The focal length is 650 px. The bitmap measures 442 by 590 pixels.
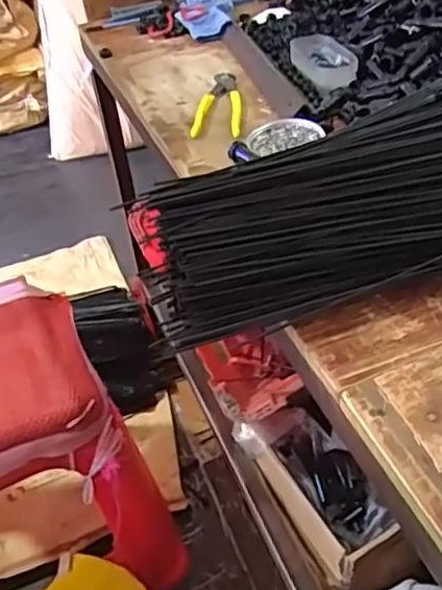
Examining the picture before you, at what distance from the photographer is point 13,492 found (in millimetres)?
1278

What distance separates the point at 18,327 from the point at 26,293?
71 millimetres

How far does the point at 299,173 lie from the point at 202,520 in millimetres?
855

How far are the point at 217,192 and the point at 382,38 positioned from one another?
449mm

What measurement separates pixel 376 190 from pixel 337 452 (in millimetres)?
625

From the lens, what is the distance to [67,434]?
844 mm

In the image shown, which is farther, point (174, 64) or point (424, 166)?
point (174, 64)

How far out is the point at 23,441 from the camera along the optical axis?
2.701ft

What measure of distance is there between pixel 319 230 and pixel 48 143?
1.821 m

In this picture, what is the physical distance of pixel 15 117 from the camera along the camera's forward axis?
220.2 centimetres

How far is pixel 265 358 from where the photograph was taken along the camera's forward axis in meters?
1.346

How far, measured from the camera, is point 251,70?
2.976ft

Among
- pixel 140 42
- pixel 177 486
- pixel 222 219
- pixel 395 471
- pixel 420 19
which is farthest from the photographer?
pixel 177 486

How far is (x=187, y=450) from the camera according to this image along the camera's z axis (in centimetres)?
132.3

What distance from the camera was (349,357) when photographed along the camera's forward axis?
50.9 centimetres

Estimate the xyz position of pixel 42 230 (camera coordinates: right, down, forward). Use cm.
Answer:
(-48.4, -17.7, 179.1)

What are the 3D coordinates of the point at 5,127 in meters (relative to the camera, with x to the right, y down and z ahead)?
(-0.728, -0.569, 2.210)

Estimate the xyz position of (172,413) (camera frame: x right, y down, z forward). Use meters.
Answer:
(-0.098, 0.243, 1.383)

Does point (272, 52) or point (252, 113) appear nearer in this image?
point (252, 113)

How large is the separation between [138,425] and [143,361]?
133 mm

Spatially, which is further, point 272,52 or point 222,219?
point 272,52

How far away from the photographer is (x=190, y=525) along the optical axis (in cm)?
121.3

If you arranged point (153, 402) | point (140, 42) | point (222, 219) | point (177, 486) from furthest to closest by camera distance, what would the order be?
1. point (153, 402)
2. point (177, 486)
3. point (140, 42)
4. point (222, 219)
